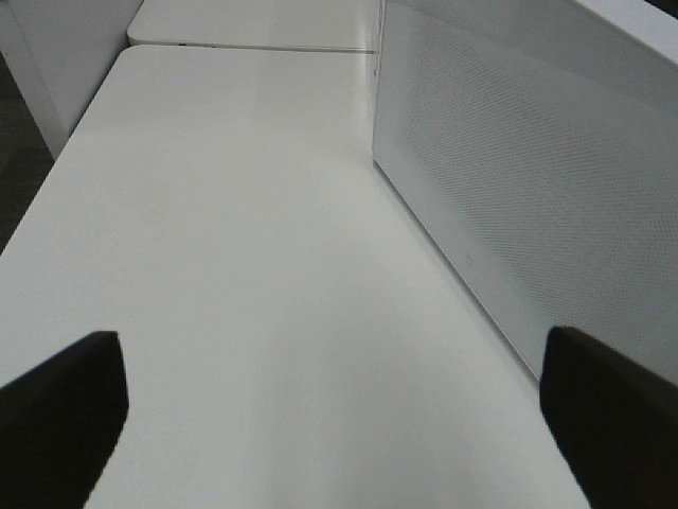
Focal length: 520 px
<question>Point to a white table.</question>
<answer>(x=232, y=243)</answer>
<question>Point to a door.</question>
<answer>not in view</answer>
